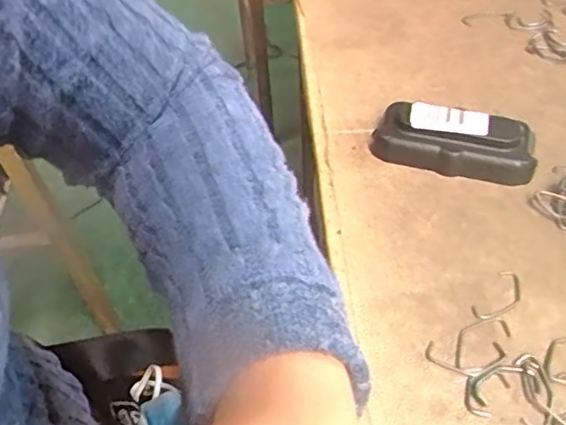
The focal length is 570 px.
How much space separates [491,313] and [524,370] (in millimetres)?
36

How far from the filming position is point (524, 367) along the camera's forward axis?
0.305 meters

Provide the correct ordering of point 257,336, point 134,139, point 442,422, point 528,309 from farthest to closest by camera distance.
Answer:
point 528,309, point 442,422, point 134,139, point 257,336

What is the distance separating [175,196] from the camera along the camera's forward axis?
217 millimetres

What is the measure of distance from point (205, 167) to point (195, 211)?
0.023m

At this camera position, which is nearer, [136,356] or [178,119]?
[178,119]

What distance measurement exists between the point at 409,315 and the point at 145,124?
7.21 inches

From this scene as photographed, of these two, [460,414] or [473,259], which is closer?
[460,414]

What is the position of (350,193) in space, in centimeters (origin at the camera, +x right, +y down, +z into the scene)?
(4.7, -1.3, 39.4)

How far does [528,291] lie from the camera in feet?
1.110

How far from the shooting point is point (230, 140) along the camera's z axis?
23.1 centimetres

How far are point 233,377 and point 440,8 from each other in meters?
0.485

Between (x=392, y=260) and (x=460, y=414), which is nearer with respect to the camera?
(x=460, y=414)

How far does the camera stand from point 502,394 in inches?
11.79

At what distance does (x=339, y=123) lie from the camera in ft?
1.442

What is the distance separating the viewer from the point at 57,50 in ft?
0.649

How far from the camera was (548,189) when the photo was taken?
0.381 metres

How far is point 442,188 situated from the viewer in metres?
0.393

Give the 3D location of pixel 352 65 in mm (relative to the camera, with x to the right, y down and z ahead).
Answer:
(60, -127, 491)

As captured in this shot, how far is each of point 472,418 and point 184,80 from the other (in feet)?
0.721

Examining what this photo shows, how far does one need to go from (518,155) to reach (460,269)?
9.7 cm

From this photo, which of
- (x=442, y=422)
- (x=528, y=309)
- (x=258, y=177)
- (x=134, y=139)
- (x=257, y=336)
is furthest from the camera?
(x=528, y=309)

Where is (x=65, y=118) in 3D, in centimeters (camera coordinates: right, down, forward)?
(-8.3, -3.6, 21.7)
